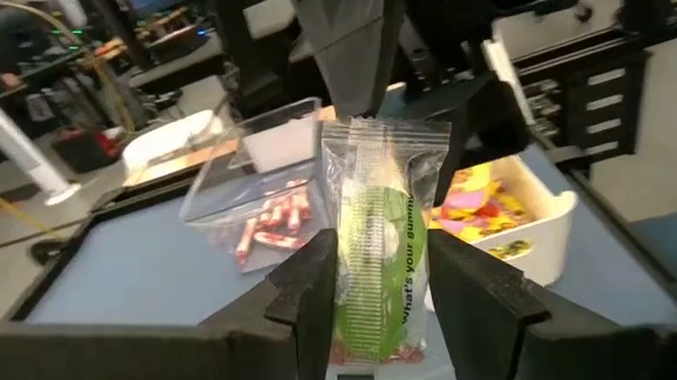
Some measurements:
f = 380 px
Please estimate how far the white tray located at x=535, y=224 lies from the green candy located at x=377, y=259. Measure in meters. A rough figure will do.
~0.20 meters.
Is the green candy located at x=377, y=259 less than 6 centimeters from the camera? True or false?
False.
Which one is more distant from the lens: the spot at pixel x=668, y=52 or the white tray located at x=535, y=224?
The spot at pixel x=668, y=52.
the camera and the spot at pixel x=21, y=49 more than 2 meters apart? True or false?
True.
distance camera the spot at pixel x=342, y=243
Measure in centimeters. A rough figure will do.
~10 centimeters.
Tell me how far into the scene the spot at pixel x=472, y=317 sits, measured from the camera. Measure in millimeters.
~77 millimeters.
